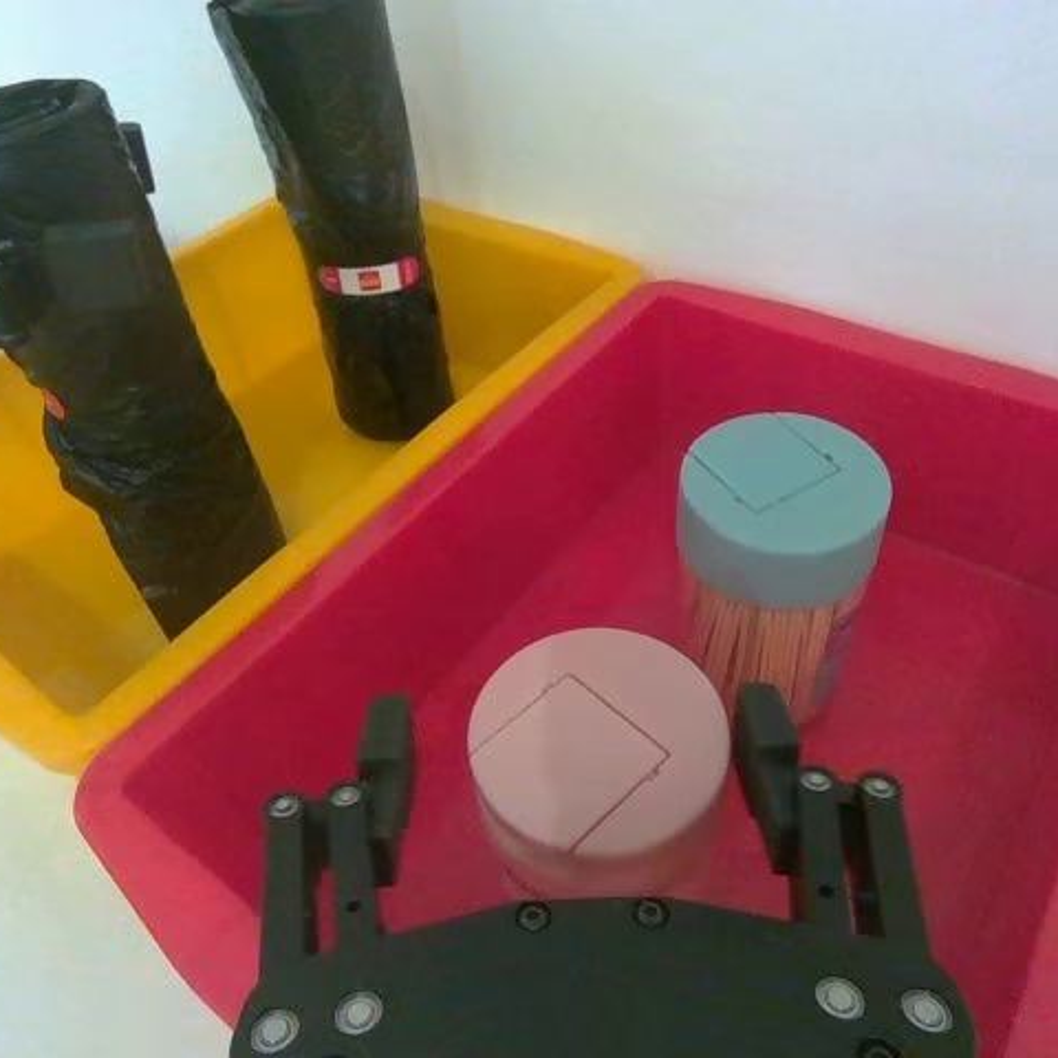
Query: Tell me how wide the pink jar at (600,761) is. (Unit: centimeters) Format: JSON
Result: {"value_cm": 4.8}
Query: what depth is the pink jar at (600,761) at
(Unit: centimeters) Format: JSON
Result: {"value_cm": 15.5}
